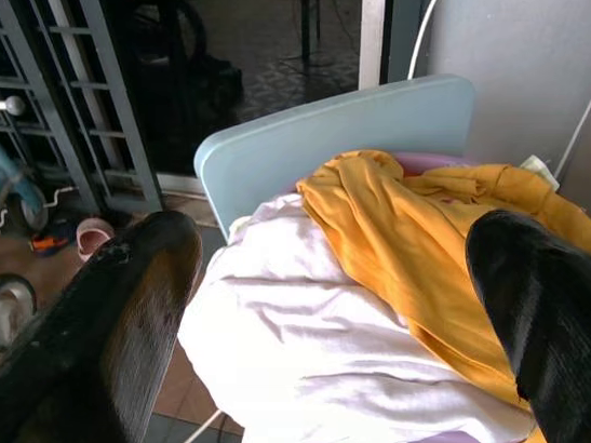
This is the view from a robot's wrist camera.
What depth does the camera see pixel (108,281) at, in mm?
Around 68 mm.
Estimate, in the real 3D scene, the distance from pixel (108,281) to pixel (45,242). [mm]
Around 1290 mm.
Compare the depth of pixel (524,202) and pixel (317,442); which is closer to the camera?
Pixel (317,442).
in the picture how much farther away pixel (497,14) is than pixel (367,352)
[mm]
Around 526 mm.
